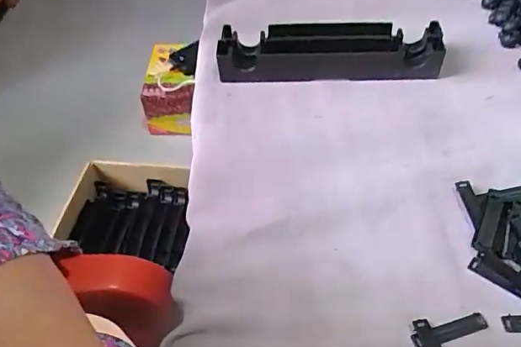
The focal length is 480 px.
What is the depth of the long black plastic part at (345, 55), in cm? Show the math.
Endpoints: (216, 54), (446, 50)
True size: about 20.5 cm
Apparent size = sqrt((446 - 216)^2 + (54 - 50)^2) = 230 px
Depth = focal length * true size / apparent size = 480 * 20.5 / 230 = 42.8 cm
